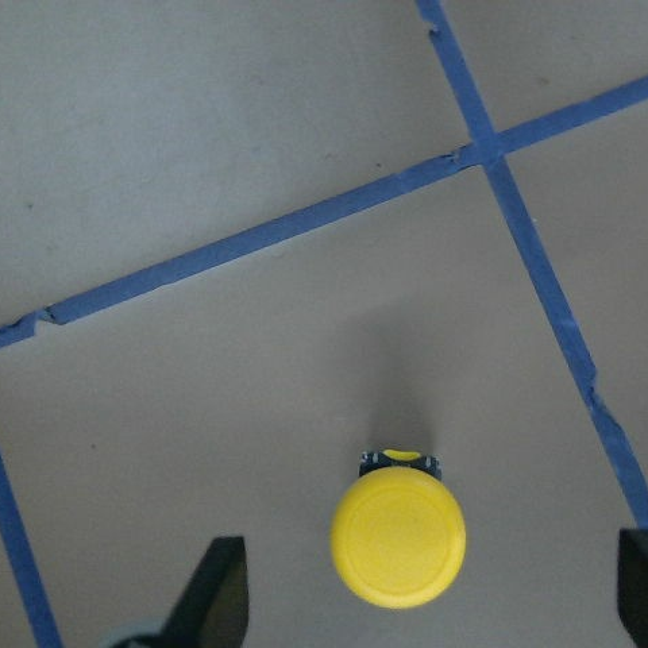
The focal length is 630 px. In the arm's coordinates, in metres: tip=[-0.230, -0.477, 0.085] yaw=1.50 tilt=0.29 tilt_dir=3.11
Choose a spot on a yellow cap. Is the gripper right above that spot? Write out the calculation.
Yellow cap: pixel (398, 532)
Where the gripper would land: (424, 537)
Offset right in the image ≈ -0.008 m
Offset up in the image ≈ 0.001 m
Image right, in the arm's axes = (cos(yaw), sin(yaw)) = (cos(1.50), sin(1.50)) = (0.071, 0.997)
Image up, in the arm's axes = (-sin(yaw), cos(yaw)) = (-0.997, 0.071)
Move = offset right * image right + offset up * image up = -0.008 * (0.071, 0.997) + 0.001 * (-0.997, 0.071) = (-0.002, -0.008) m
New position = tip + move = (-0.230, -0.477) + (-0.002, -0.008) = (-0.232, -0.485) m
Distance to move = sqrt((-0.002)^2 + (-0.008)^2) = 0.008 m
Lined up (within 0.02 m)? 0.008 < 0.02, so yes
